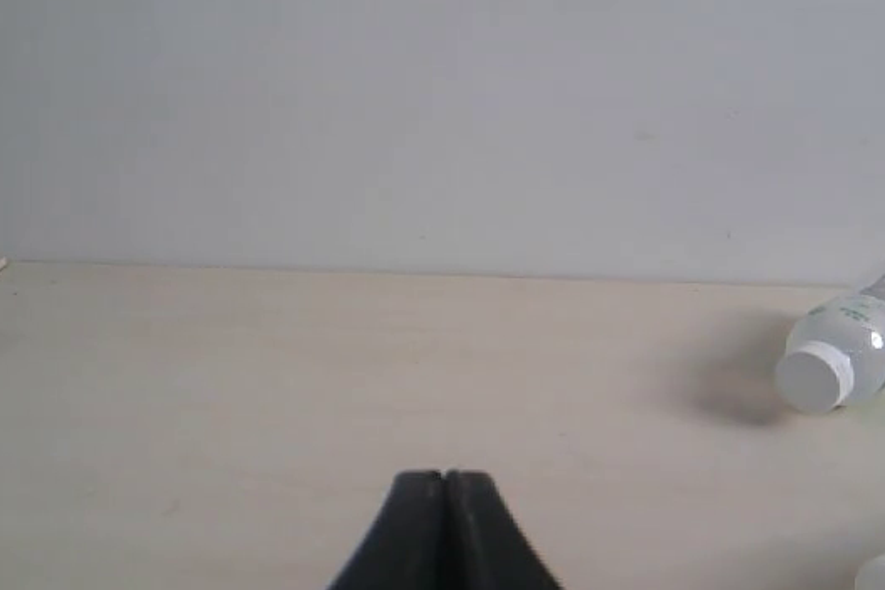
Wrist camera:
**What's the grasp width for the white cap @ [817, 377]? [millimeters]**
43 mm

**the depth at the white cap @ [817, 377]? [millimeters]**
490 mm

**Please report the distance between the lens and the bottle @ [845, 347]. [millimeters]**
497 mm

